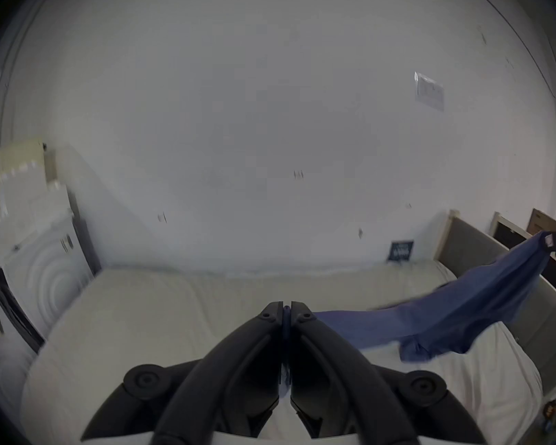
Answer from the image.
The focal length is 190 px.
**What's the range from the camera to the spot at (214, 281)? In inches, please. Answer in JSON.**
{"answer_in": 31.7}

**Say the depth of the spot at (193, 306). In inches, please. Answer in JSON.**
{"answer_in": 26.0}

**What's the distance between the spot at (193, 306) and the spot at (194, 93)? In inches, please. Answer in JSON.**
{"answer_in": 32.9}

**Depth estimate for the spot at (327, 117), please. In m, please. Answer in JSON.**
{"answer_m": 0.694}

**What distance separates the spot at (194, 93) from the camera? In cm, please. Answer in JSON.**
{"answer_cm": 62.3}

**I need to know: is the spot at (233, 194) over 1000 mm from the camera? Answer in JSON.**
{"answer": false}

